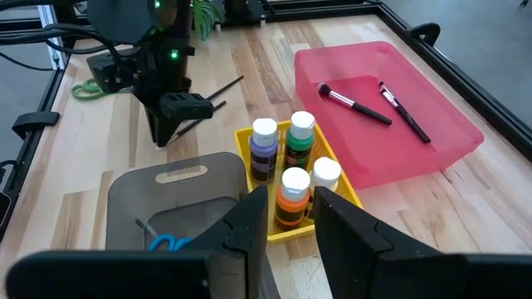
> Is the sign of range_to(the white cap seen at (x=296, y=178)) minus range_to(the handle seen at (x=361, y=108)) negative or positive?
negative
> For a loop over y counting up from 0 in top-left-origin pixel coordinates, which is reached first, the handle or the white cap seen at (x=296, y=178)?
the handle
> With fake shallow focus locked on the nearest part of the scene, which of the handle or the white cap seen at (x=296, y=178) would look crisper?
the white cap
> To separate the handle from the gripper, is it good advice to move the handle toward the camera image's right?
yes
